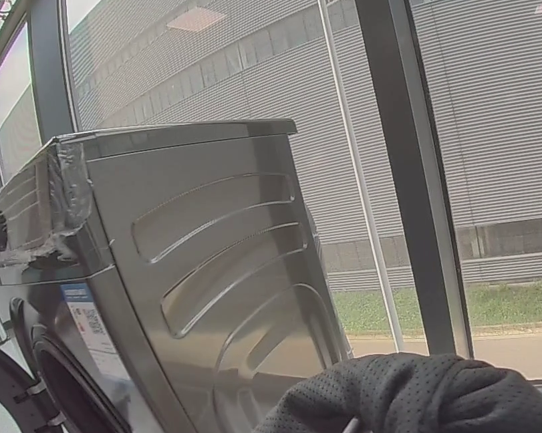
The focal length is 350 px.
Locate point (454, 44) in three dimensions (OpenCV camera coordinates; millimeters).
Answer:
(352, -366, 603)

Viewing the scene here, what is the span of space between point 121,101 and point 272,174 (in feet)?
3.457

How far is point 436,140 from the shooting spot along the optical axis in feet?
2.257

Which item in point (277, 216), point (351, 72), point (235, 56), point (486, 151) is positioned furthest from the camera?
point (235, 56)

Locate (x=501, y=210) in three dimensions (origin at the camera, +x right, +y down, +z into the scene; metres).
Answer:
(0.495, -0.016, 0.642)

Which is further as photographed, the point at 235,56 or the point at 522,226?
the point at 235,56

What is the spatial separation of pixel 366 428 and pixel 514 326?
0.878 meters

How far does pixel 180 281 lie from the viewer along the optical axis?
39.4 centimetres

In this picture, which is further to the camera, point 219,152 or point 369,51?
point 369,51

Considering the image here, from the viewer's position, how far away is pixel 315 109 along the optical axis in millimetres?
844

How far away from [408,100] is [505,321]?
60.2 cm

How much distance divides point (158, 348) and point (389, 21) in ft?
2.082

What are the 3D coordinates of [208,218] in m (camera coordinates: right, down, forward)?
(-0.077, 0.002, 0.442)

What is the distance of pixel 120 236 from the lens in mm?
347

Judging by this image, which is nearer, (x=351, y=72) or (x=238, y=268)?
(x=238, y=268)

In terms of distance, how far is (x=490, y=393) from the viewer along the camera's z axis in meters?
0.062

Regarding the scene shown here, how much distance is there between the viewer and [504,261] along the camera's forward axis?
0.667 metres

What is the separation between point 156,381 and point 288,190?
352mm

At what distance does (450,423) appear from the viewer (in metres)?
0.063

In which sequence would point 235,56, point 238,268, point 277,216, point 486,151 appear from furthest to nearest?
point 235,56, point 486,151, point 277,216, point 238,268

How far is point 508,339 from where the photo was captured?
0.715 m

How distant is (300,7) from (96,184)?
0.711 m

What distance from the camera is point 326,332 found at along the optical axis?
23.88 inches
